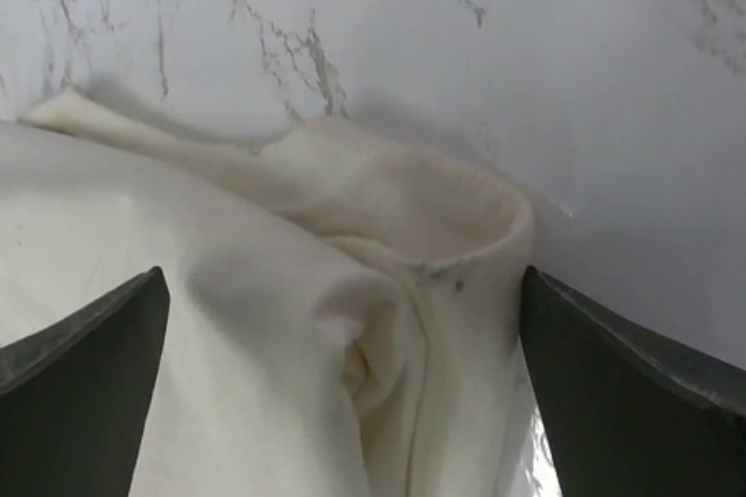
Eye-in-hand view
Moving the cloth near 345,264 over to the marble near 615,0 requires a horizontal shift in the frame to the right.
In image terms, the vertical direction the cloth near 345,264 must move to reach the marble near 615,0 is up.
